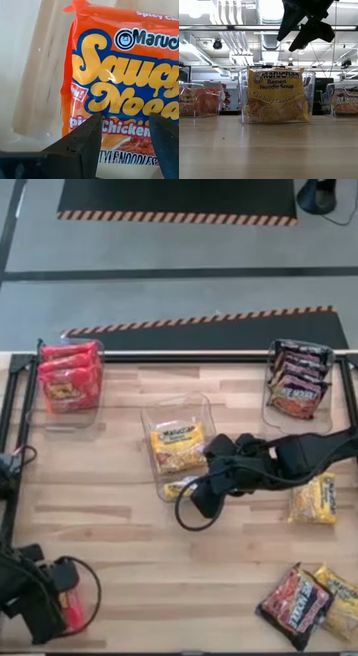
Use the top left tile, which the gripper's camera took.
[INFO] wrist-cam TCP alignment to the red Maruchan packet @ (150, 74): 1.3 cm to the right and 3.2 cm up
